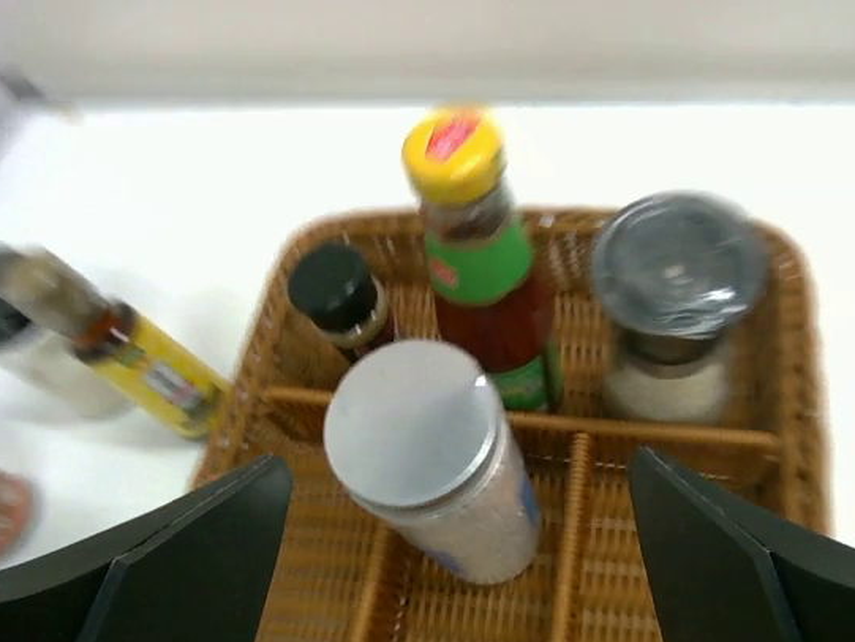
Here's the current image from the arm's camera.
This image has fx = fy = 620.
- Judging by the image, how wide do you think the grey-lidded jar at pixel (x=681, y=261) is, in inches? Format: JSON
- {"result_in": 2.0}
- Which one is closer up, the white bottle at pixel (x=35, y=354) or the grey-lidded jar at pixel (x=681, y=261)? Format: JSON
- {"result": "grey-lidded jar"}
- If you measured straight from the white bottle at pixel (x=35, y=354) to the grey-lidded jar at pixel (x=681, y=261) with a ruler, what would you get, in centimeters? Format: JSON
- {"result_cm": 35.3}
